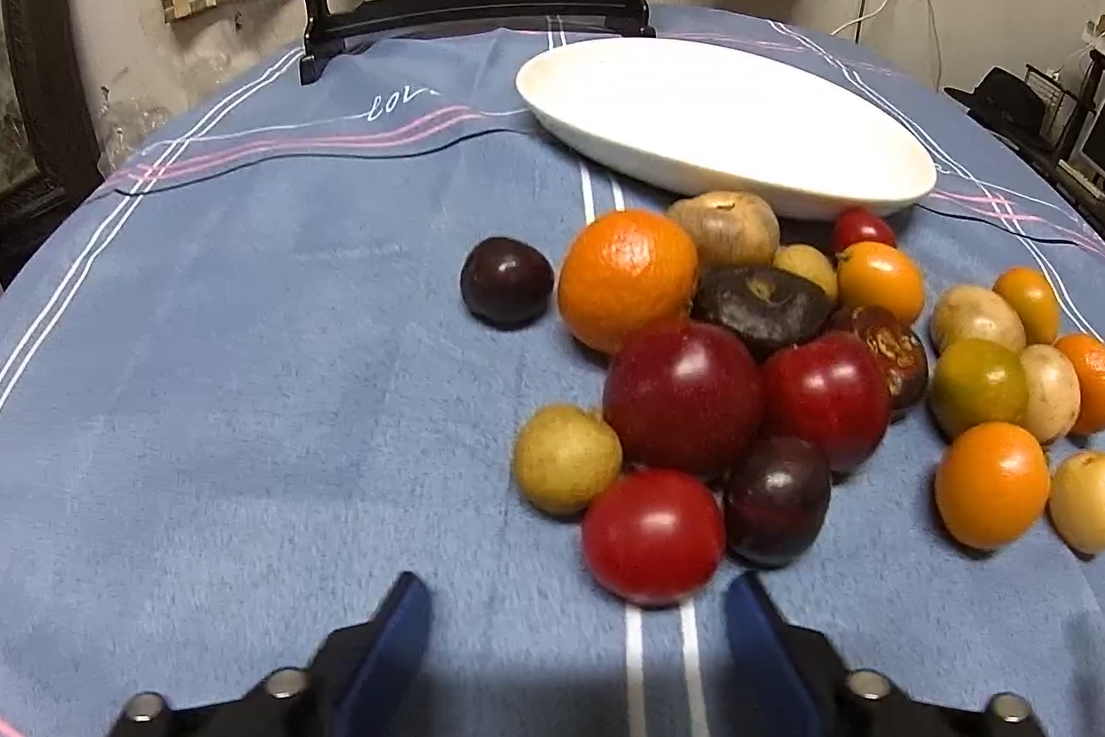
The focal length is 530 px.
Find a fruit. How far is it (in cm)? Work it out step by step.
Location: (749, 377)
Edges: (606, 378), (762, 416)
Size in pixels = √((762 − 606)² + (416 − 378)²) = 161 px
Actual size ≈ 4.0 cm
Distance = focal length × actual size / size in pixels = 530 × 4.0 / 161 = 13.2 cm
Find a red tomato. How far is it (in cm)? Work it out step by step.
Location: (654, 537)
Edges: (581, 537), (726, 537)
Size in pixels = 726 − 581 = 145 px
Actual size ≈ 3.2 cm
Distance = focal length × actual size / size in pixels = 530 × 3.2 / 145 = 11.7 cm
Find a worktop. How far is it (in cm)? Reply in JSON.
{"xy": [231, 412], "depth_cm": 14.9}
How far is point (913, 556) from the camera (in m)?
0.130
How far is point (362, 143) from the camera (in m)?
0.262
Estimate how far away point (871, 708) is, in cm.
6.4
